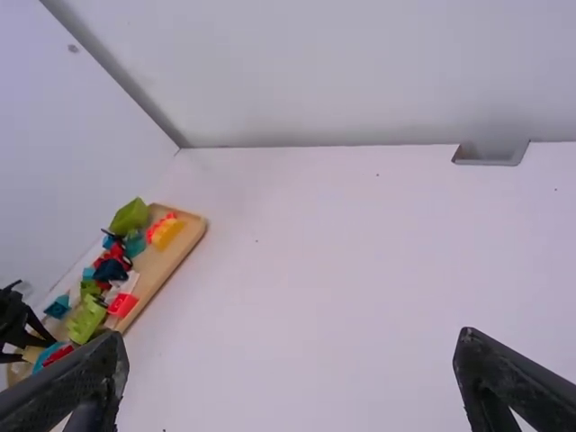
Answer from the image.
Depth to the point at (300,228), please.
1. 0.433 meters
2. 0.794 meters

1.

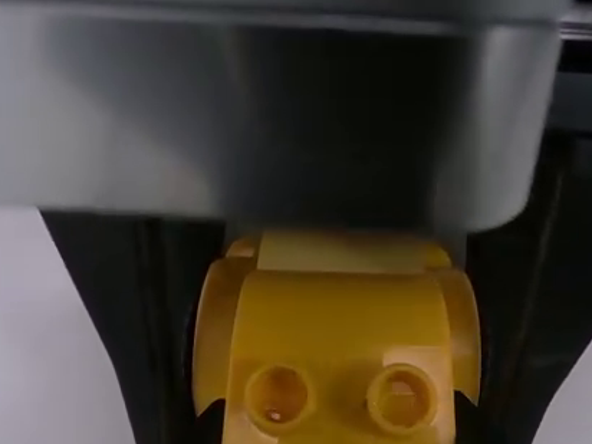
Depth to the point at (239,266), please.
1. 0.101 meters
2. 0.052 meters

1.

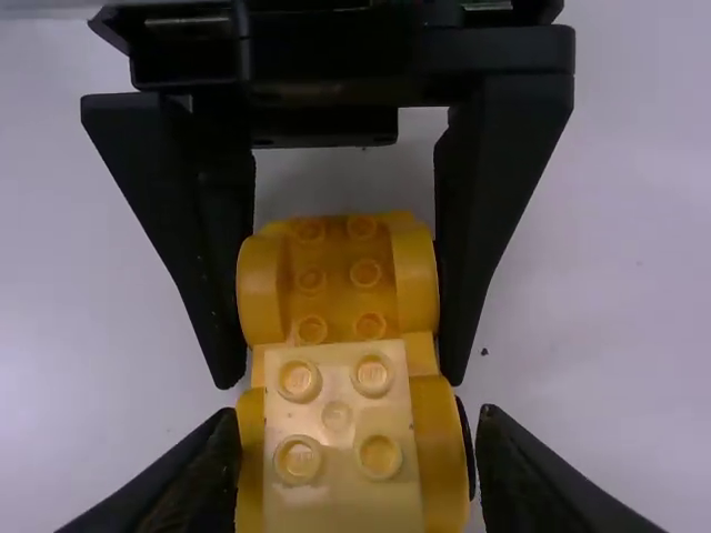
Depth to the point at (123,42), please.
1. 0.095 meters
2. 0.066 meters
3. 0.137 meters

1.

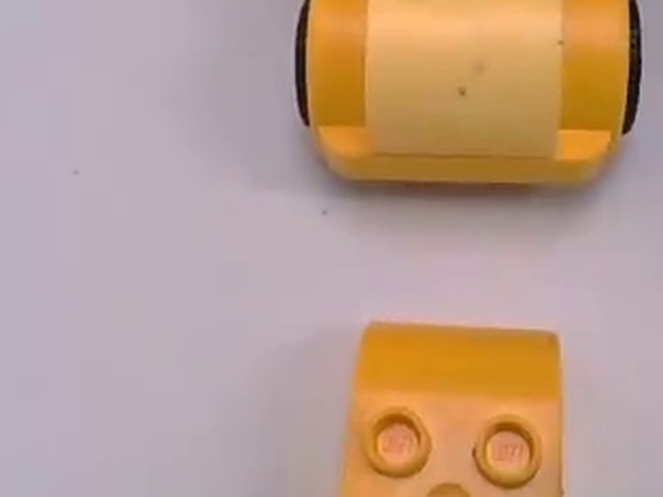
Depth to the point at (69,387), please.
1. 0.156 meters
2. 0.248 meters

1.

